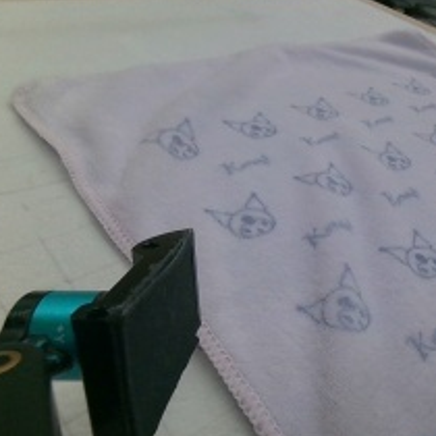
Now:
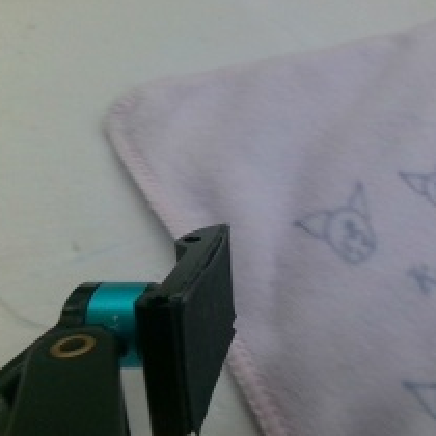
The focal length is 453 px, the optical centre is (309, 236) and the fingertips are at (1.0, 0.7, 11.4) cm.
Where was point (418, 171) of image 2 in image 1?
[238, 119]
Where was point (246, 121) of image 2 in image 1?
[114, 97]
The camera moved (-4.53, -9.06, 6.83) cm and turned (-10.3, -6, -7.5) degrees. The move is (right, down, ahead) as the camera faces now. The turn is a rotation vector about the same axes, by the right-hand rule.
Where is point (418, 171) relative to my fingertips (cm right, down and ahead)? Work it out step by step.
Match in image 1: (238, 119)
Lens distortion: small
With the camera's turn undone = (238, 119) rotated by (10.3, 6, 7.5) degrees = (305, 23)
Shift in y = 23 - 171 = -148 px
Pixels from centre = 23 - 236 = -213 px
Depth = (focal length * move down - pixels from centre * move ahead) / shift = (453 * (-9.06) - (-213) * 6.83) / (-148) = (-4104.18 - (-1454.79)) / (-148) = -2649.39 / (-148) = 17.9 cm
Right of the camera = (x - centre x) * depth / focal length = (418 - 309) * 17.9 / 453 = 4.3 cm
Down from the camera = (y - centre y) * depth / focal length = (171 - 236) * 17.9 / 453 = -2.6 cm
Offset = (right, down, depth) - fingertips = (4.3, -2.6, 17.9) - (1.0, 0.7, 11.4) = (3.3, -3.3, 6.5) cm
Is that point where the fingertips would close? no
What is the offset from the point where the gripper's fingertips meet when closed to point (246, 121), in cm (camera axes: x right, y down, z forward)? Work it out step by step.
Match in image 1: (114, 97)
Lens distortion: small
With the camera's turn undone = (114, 97) rotated by (10.3, 6, 7.5) degrees = (181, -14)
Shift in y = -14 - 121 = -135 px
Pixels from centre = -14 - 236 = -250 px
Depth = (focal length * move down - pixels from centre * move ahead) / shift = (453 * (-9.06) - (-250) * 6.83) / (-135) = (-4104.18 - (-1707.5)) / (-135) = -2396.68 / (-135) = 17.8 cm
Right of the camera = (x - centre x) * depth / focal length = (246 - 309) * 17.8 / 453 = -2.5 cm
Down from the camera = (y - centre y) * depth / focal length = (121 - 236) * 17.8 / 453 = -4.5 cm
Offset = (right, down, depth) - fingertips = (-2.5, -4.5, 17.8) - (1.0, 0.7, 11.4) = (-3.5, -5.2, 6.4) cm
Is that point where the fingertips would close? no
